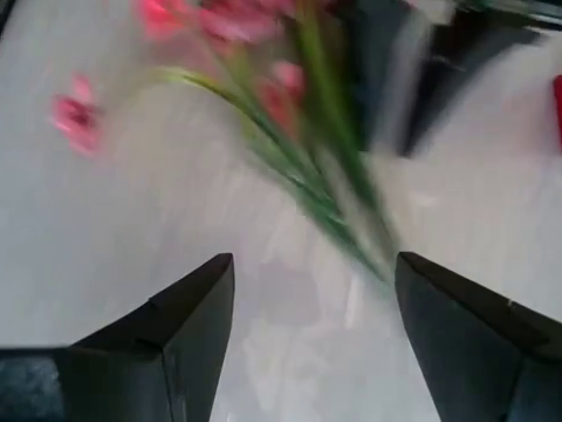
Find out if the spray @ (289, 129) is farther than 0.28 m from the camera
no
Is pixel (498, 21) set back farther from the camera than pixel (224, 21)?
no
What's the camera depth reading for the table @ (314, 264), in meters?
0.200 m
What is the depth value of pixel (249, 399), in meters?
0.186 m
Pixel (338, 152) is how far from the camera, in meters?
0.210 m
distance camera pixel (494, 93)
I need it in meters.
0.233 m
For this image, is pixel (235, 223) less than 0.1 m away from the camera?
no
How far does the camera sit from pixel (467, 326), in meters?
0.073 m
